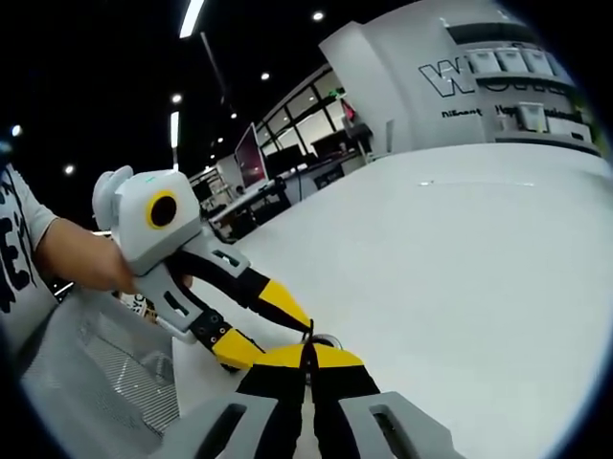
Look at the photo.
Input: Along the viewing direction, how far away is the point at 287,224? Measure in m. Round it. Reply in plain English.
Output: The depth of the point at 287,224 is 0.5 metres.
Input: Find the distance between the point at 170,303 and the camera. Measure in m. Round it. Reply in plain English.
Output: Measured from the camera, the point at 170,303 is 0.1 metres away.
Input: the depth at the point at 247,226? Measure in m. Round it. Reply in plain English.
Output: The camera sees the point at 247,226 at a depth of 3.1 metres.
